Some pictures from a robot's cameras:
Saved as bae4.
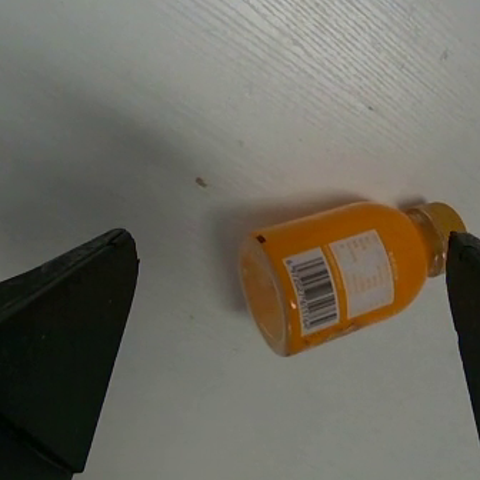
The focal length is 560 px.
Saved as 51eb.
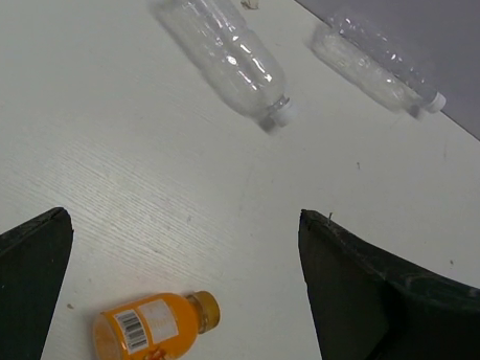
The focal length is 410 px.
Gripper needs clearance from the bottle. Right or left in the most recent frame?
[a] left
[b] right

b

